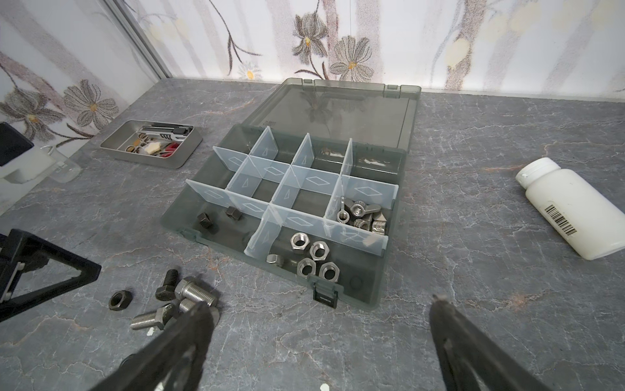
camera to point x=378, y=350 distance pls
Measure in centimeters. ~22.6 centimeters.
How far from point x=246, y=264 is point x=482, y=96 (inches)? ~19.3 inches.
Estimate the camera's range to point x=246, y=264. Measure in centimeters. ~30.0 centimeters.
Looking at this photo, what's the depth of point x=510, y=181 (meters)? ~0.309 meters.
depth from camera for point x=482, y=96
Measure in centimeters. ~41.0 centimeters.
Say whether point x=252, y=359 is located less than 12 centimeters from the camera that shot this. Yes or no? No.
